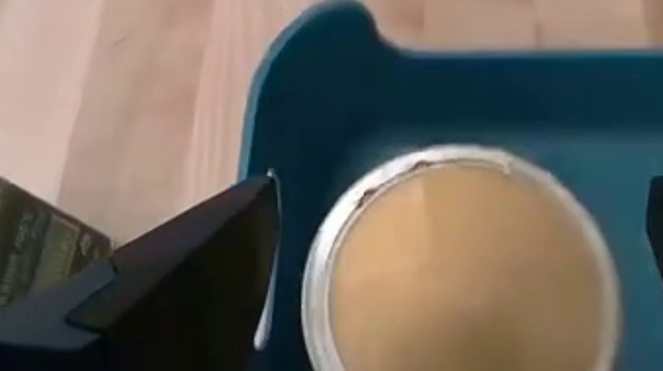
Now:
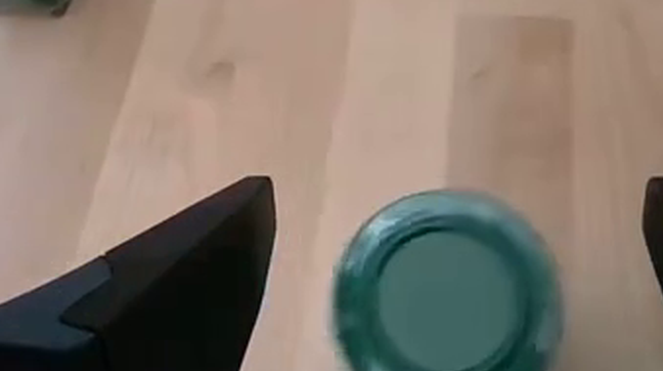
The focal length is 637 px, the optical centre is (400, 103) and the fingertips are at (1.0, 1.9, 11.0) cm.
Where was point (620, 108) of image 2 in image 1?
[245, 65]
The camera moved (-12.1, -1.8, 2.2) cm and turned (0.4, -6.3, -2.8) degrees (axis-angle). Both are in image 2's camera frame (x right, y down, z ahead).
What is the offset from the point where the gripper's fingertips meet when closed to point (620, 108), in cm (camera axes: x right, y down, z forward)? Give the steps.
In image 1: (245, 65)
Lens distortion: small
Corrected for the turn = (245, 65) rotated by (-0.4, 6.3, 2.8) degrees = (319, 65)
Disparity in x = 319 − 620 = -301 px
Pixels from centre = 319 − 400 = -81 px
Depth = (focal length × move right − pixels from centre × move ahead) / disparity = (637 × (-12.1) − (-81) × 2.2) / (-301) = (-7707.7 − (-178.2)) / (-301) = -7529.5 / (-301) = 25.0 cm
Right of the camera = (x − centre x) × depth / focal length = (620 − 400) × 25.0 / 637 = 8.6 cm
Down from the camera = (y − centre y) × depth / focal length = (108 − 103) × 25.0 / 637 = 0.2 cm
Offset = (right, down, depth) − fingertips = (8.6, 0.2, 25.0) − (1.0, 1.9, 11.0) = (7.6, -1.7, 14.0) cm
If I closed now, would that point be between the fingertips? no
